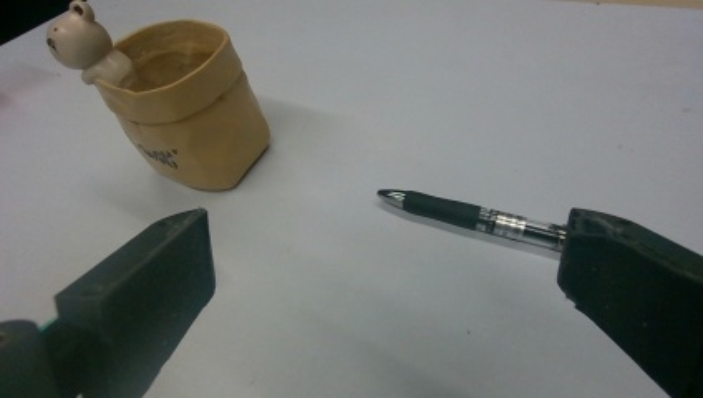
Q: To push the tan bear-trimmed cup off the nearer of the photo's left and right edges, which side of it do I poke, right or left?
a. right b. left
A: a
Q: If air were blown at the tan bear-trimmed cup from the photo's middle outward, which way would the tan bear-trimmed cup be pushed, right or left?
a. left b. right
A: a
